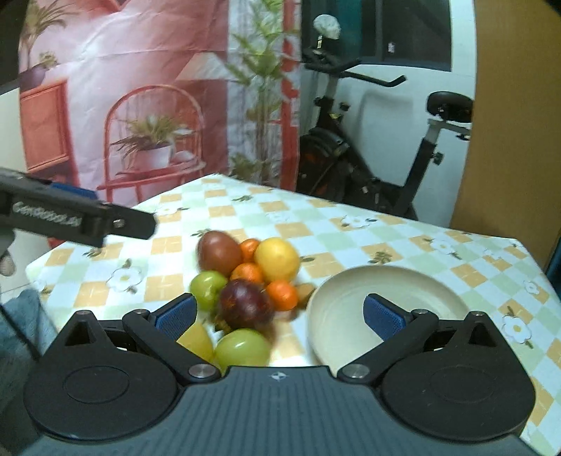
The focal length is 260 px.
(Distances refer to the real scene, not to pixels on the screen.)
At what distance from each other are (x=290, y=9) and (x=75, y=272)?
1.325 m

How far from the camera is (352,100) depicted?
4.487 ft

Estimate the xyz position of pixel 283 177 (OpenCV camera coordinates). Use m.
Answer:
(0.028, -0.270, 1.310)

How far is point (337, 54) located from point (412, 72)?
653mm

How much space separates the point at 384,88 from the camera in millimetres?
1177

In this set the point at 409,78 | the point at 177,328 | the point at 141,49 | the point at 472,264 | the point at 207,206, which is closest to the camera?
the point at 177,328

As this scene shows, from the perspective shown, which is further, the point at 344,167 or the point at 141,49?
the point at 344,167

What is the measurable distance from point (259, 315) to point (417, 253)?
304mm

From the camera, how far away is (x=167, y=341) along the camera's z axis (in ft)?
0.220

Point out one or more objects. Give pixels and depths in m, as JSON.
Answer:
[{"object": "dark red apple", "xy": [245, 303], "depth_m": 0.224}, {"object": "plate", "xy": [350, 337], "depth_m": 0.245}, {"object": "brownish red apple", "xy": [219, 252], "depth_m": 0.306}, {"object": "yellow fruit", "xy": [197, 341], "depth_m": 0.195}, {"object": "yellow lemon", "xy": [276, 260], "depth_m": 0.301}, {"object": "green apple", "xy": [207, 289], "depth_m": 0.262}]

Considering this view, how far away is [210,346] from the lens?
0.203 metres

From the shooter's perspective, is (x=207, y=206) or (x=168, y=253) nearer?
(x=168, y=253)

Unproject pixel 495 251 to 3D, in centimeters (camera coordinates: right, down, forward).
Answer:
(43.9, 4.3, 39.5)

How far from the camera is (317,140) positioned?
1278 mm

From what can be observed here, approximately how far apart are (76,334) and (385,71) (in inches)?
60.21

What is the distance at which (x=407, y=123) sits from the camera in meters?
1.143

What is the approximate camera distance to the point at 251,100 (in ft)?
3.434

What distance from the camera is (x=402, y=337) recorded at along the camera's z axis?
69mm
